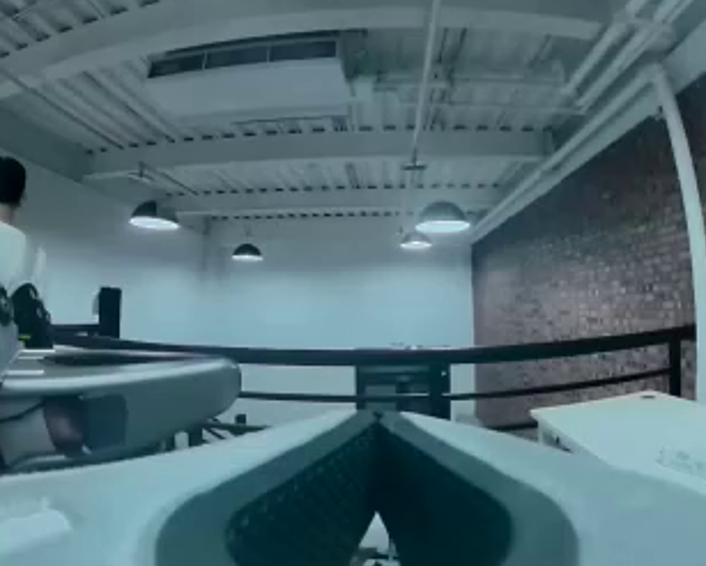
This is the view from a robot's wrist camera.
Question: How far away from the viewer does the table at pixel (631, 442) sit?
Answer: 0.81 meters

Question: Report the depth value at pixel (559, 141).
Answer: 2.98 meters

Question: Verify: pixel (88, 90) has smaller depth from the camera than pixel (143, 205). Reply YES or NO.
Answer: YES

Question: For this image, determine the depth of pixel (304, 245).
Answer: 5.79 meters

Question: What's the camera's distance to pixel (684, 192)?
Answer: 1.36 meters

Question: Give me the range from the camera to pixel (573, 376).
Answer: 2.94 meters

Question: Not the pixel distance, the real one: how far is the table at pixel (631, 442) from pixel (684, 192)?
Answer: 1.47 meters

